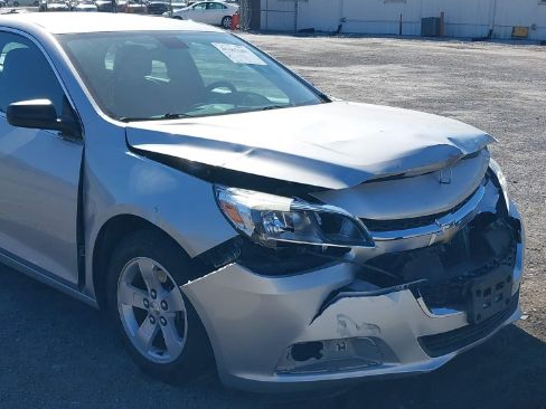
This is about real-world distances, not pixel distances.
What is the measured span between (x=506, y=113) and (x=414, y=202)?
968 centimetres

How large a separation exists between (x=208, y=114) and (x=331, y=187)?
49.0 inches

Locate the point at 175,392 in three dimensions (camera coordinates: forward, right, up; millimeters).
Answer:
(3721, -477, -919)

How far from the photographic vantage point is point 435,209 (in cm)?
345

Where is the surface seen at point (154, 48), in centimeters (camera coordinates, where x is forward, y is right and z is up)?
(463, -71, 94)

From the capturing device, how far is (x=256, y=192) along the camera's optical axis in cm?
330

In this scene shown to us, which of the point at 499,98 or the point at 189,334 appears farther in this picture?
the point at 499,98

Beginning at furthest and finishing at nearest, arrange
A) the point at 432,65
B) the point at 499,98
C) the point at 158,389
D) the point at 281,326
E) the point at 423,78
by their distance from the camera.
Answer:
the point at 432,65, the point at 423,78, the point at 499,98, the point at 158,389, the point at 281,326

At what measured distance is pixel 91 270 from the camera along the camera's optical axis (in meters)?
3.93

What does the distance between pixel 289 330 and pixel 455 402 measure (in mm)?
1018

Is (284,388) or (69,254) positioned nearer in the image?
(284,388)

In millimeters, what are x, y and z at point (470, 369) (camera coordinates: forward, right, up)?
(3978, 1005, -843)

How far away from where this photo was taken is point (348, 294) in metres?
3.14

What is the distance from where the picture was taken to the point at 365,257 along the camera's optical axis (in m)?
3.22

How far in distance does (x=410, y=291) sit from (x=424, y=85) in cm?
1370

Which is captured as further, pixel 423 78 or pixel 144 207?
pixel 423 78

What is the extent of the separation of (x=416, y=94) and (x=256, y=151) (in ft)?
38.7

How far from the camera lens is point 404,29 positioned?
37523 mm

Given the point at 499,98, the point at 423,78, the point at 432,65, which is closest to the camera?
the point at 499,98

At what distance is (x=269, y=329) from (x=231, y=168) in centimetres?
71

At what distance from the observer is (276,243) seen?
3.20m

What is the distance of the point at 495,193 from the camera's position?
4.04 m

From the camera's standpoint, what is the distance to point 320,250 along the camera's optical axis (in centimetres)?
319
